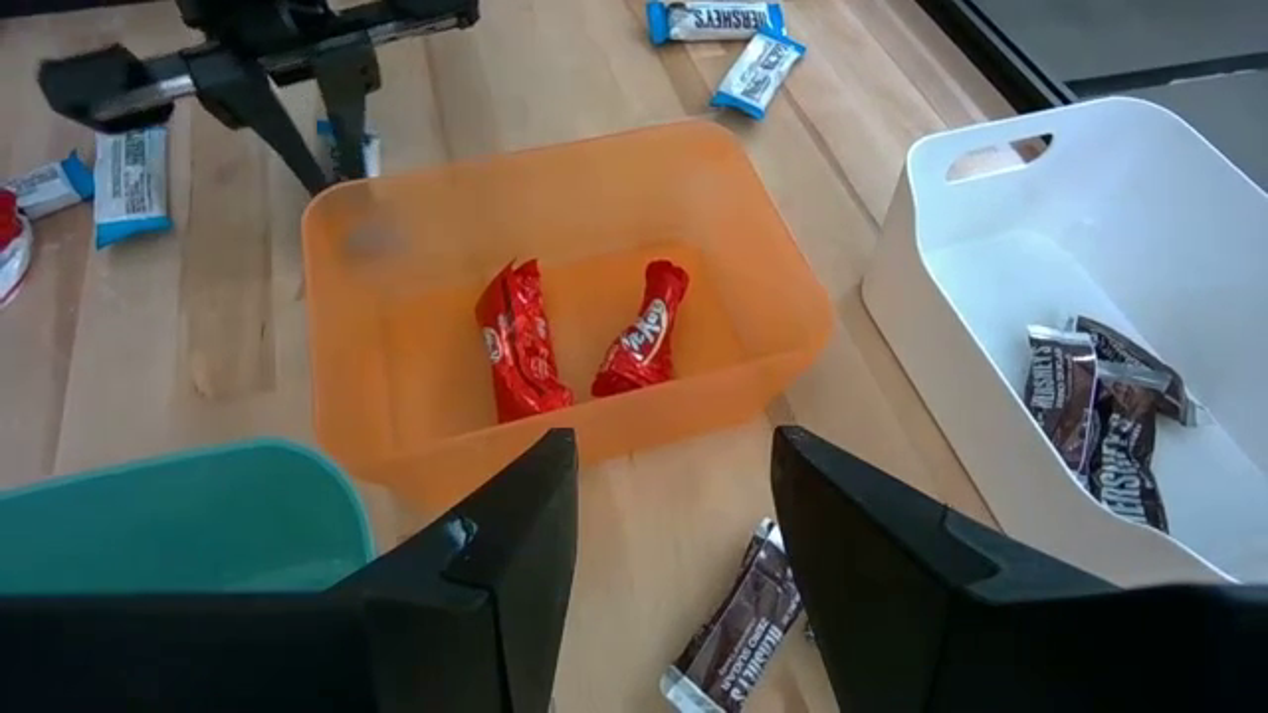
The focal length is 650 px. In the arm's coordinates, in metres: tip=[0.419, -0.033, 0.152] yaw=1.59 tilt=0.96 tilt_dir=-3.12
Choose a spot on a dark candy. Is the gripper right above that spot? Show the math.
Dark candy: at (736, 609)
Going straight down, the gripper lands at: (659, 637)
Offset right in the picture: about 0.027 m
Offset up in the picture: about 0.008 m
Picture right, in the arm's axes = (cos(yaw), sin(yaw)) = (cos(1.59), sin(1.59)) = (-0.019, 1.000)
Picture up, in the arm's axes = (-sin(yaw), cos(yaw)) = (-1.000, -0.019)
Move = offset right * picture right + offset up * picture up = 0.027 * (-0.019, 1.000) + 0.008 * (-1.000, -0.019) = (-0.009, 0.027) m
New position = tip + move = (0.419, -0.033) + (-0.009, 0.027) = (0.410, -0.006) m
Distance to move = sqrt((-0.009)^2 + 0.027^2) = 0.028 m
Lined up (within 0.02 m)? 0.028 >= 0.02, so no
